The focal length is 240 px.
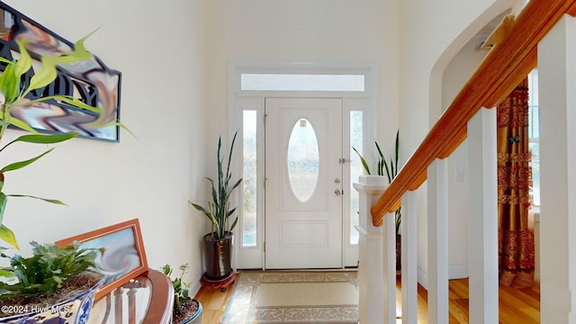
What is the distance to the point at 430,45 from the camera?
226cm

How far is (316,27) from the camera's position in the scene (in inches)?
109

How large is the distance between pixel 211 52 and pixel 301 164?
1658mm

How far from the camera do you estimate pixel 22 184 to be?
0.85 meters

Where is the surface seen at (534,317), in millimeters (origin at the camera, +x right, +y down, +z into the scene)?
(1953, 1232, 1904)

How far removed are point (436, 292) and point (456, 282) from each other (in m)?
2.32

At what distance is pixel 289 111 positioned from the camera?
9.26 feet

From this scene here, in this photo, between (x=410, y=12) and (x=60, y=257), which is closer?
(x=60, y=257)

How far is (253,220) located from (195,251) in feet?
2.33

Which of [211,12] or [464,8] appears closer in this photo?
[464,8]

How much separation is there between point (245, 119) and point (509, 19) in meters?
2.55

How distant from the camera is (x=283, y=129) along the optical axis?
2.82 metres

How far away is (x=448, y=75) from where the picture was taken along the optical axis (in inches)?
98.0

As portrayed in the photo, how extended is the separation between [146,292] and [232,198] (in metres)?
1.88

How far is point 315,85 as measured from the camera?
2.84 meters

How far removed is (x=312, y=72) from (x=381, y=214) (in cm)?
225

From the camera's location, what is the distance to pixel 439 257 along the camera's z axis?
66 centimetres

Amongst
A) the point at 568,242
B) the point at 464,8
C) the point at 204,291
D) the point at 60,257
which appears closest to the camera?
the point at 568,242

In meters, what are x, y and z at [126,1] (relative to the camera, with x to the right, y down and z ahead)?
(-0.91, -0.91, 1.35)

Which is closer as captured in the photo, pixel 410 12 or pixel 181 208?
pixel 181 208

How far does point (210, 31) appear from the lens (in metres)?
2.75

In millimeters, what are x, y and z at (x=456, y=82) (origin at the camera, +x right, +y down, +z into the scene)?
(1748, -825, 2486)

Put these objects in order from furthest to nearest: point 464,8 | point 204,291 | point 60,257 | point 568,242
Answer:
1. point 204,291
2. point 464,8
3. point 60,257
4. point 568,242
